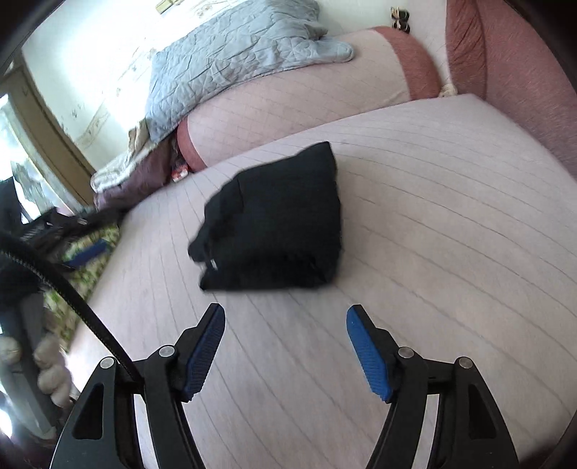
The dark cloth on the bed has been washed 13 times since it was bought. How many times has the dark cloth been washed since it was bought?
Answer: It has been washed 13 times.
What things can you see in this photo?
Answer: There is a bed with a pale sheet, a dark folded cloth, a pale pink cushion with reddish edging, a grey-blue quilted fabric, and black gripper fingers.
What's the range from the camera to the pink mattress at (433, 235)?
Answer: 0.175 m.
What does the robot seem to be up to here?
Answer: Probably folding or picking up cloth
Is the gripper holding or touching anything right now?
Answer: No, its fingers look open and nothing is between their tips.
